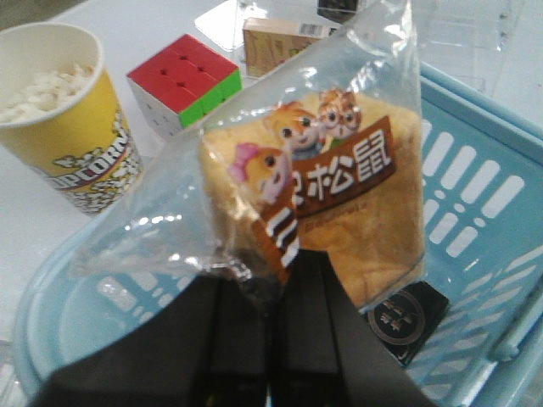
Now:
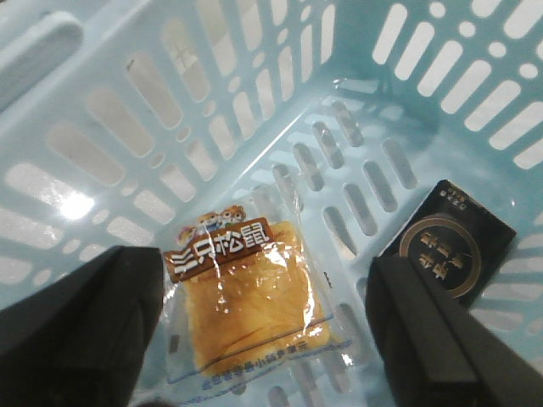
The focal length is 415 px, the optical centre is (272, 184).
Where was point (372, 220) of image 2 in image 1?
hidden
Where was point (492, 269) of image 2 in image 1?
[432, 325]
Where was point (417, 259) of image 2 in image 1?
[379, 316]
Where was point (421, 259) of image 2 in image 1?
[382, 316]
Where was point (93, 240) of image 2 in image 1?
[166, 290]
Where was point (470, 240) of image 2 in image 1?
[416, 304]
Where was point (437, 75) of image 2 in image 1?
hidden
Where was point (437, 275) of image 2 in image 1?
[394, 327]
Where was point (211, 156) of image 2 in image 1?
hidden
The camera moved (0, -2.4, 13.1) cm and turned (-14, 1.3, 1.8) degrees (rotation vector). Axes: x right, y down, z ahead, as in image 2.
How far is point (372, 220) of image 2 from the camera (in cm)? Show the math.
Match in image 1: hidden, so can't triangulate
Depth ≈ 28.4 cm
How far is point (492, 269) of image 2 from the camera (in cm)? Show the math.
Match in image 1: (432, 325)
Lens distortion: small
Corrected for the turn = (432, 325) rotated by (14, -1.3, -1.8) degrees = (416, 213)
Disparity in x = 416 − 492 = -76 px
Pixels from centre = 416 − 272 = 144 px
Depth = (focal length × move right − pixels from centre × move ahead) ÷ disparity = (415 × 0 − 144 × 13.1) ÷ (-76) = (0 − 1886.4) ÷ (-76) = -1886.4 ÷ (-76) = 24.8 cm
